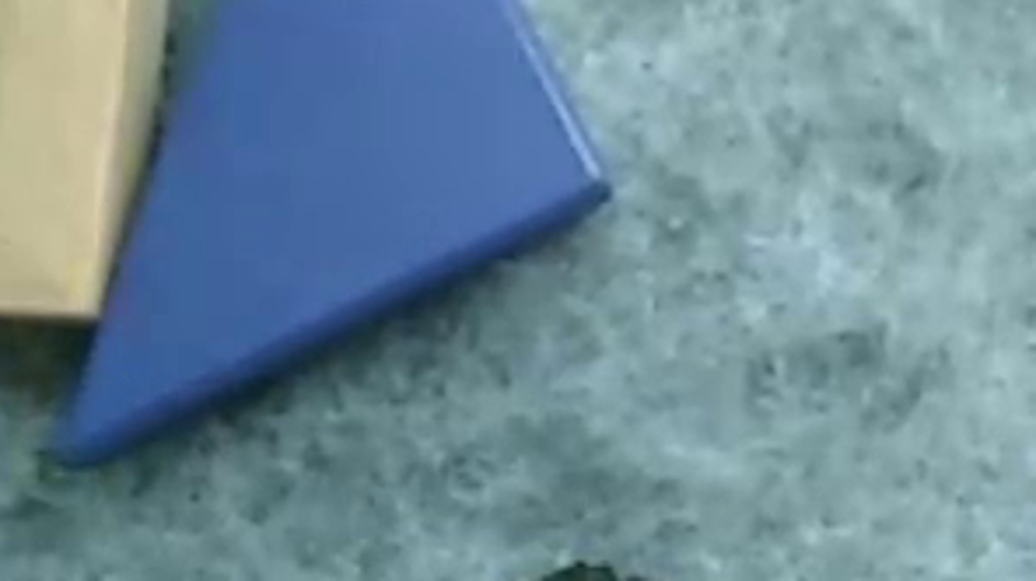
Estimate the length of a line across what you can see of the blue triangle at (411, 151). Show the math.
Real size ≈ 3.3 cm
Edges: (183, 67), (583, 215)
Size in the image = √((583 − 183)² + (215 − 67)²) = 427 px
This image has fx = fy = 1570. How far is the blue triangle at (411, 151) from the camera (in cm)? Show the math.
Depth = focal length × real size / size in the image = 1570 × 3.3 / 427 = 12.1 cm
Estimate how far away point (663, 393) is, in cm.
13.0
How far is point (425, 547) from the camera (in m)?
0.13
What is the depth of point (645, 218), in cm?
13.2
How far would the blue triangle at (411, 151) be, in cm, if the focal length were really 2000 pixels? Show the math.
Depth = focal length × real size / size in the image = 2000 × 3.3 / 427 = 15.5 cm
